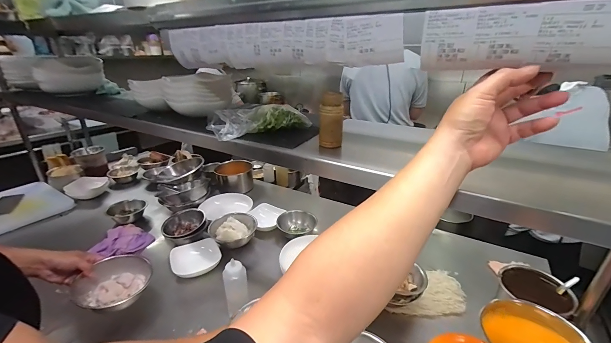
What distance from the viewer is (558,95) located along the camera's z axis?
29.9 centimetres

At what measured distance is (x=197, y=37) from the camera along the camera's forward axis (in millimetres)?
527

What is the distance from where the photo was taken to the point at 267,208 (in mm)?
1160

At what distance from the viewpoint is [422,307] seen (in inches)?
29.81

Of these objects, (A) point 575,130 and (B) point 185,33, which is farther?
(A) point 575,130

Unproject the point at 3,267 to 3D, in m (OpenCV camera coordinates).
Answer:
(-0.639, 0.203, 0.588)

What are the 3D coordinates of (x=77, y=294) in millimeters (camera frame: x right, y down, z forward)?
(-551, 298, 672)

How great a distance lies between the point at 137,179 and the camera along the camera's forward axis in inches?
61.72

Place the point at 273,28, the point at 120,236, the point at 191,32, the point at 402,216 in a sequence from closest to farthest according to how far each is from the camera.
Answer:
the point at 402,216, the point at 273,28, the point at 191,32, the point at 120,236

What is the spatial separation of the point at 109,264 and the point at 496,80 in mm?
917

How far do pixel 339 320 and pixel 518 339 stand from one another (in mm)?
604

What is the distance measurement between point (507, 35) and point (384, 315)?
0.701 m

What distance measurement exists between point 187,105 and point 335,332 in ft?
2.185

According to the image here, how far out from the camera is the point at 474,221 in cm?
159.1

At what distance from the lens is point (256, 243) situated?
102.6 centimetres

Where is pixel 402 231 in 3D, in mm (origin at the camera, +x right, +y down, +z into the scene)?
(95, 59, 270)

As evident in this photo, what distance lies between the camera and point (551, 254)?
1.253 m

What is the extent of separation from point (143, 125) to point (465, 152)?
768 mm

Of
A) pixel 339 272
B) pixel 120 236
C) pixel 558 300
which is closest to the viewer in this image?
pixel 339 272

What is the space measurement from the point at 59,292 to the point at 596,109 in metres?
2.075

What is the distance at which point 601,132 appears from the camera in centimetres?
116.3

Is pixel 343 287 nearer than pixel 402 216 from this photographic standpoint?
Yes

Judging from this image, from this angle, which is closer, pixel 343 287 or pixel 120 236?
pixel 343 287
